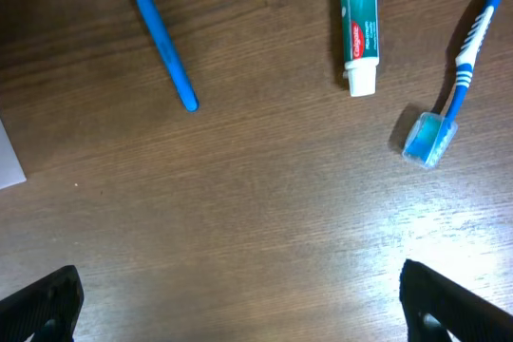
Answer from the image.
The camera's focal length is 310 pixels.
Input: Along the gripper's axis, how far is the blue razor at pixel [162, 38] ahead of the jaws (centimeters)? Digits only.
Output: 16.8
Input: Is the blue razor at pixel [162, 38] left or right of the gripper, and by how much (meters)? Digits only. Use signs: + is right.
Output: -0.049
